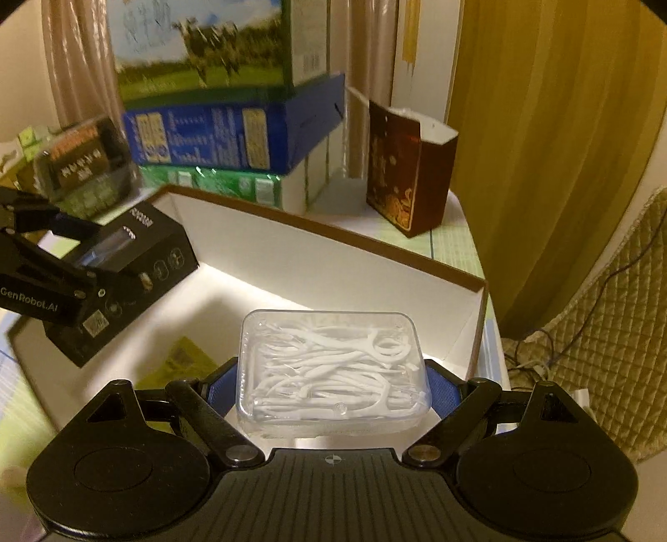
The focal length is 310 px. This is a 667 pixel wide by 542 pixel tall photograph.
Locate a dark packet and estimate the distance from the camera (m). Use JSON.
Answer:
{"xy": [84, 166], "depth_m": 0.382}

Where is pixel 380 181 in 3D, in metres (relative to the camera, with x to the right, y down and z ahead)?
(0.066, -0.145, 0.410)

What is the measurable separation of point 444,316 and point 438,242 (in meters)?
0.20

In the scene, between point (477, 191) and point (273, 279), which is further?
point (477, 191)

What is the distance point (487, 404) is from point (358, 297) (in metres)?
0.21

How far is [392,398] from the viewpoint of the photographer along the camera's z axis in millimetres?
97

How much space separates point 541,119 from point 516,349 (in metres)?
0.53

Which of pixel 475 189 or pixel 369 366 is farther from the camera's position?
pixel 475 189

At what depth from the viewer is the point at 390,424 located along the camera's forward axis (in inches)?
3.73

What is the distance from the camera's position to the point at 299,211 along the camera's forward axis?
1.409ft

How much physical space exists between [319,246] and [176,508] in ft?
0.78

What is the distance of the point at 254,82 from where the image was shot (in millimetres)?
262

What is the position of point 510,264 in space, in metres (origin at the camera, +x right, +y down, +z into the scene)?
(0.417, -0.051, 0.645)

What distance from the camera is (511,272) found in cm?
66.0

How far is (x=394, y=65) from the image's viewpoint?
0.91 metres

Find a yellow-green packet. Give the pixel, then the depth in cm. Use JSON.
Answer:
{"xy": [179, 362], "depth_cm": 27.7}

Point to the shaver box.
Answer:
(129,267)

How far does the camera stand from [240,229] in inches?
11.74

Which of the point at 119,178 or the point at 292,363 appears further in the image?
the point at 119,178

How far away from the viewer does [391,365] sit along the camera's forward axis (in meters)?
0.11
